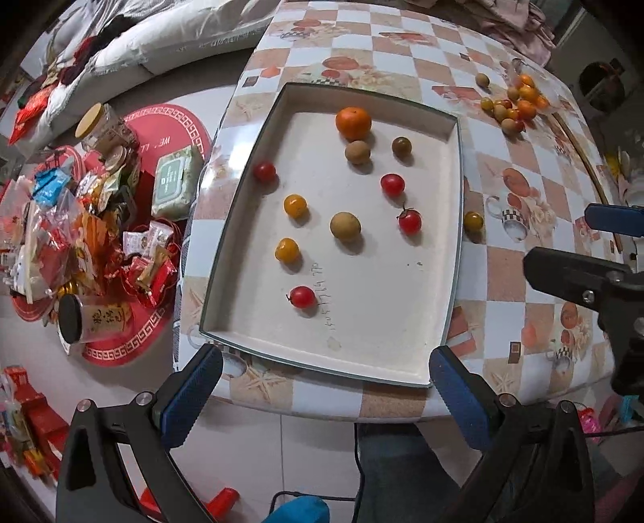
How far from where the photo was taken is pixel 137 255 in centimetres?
39.1

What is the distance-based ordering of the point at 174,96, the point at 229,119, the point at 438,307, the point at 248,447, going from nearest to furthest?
the point at 438,307 < the point at 229,119 < the point at 248,447 < the point at 174,96

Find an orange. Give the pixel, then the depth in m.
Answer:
[353,123], 0.220 m

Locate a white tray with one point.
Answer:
(387,334)

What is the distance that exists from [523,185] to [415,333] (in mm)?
258

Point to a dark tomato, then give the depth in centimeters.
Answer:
[401, 146], 22.6 centimeters

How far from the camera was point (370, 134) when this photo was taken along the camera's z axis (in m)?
0.25

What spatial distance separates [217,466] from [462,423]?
1089mm

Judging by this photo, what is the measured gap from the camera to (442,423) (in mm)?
720

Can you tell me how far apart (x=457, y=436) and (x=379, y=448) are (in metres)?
0.69

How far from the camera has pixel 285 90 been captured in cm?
23.3

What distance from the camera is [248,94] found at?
10.38 inches

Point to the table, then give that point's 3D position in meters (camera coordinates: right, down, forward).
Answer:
(503, 278), at (0.205, 0.004, 0.230)

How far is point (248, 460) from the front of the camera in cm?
72.4

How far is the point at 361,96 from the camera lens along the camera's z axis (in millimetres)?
231

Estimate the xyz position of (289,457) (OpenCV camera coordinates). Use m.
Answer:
(-0.128, 0.672, 0.726)

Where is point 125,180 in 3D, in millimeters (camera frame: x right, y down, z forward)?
(-424, -201, 375)

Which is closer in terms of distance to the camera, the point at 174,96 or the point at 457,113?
the point at 457,113

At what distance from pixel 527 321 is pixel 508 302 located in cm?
4.4

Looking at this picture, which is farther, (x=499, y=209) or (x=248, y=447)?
(x=248, y=447)

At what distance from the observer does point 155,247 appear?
0.39 metres

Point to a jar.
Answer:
(103, 129)
